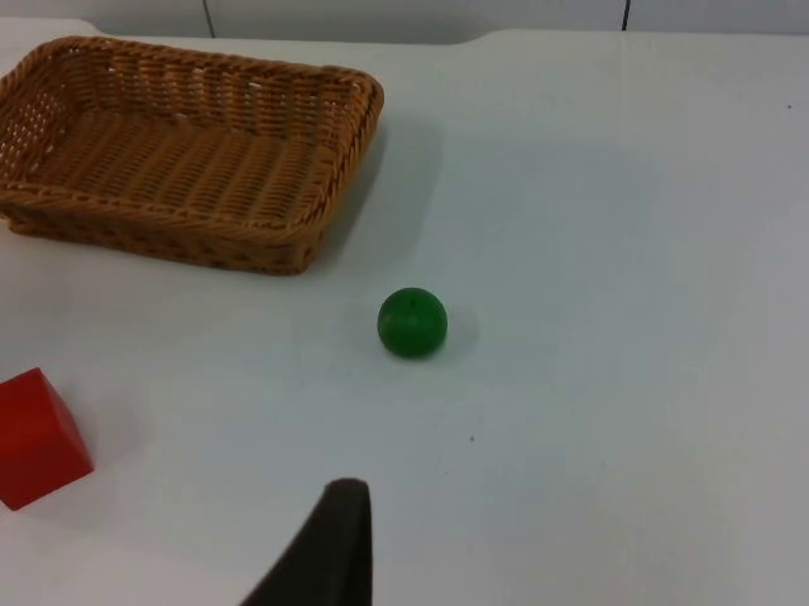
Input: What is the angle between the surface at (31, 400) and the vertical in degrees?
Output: 86°
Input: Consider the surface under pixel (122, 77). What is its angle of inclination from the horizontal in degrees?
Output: 71°
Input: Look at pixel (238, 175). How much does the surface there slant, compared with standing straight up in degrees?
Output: 89°
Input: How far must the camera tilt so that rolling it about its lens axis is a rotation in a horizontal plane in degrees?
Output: 42°
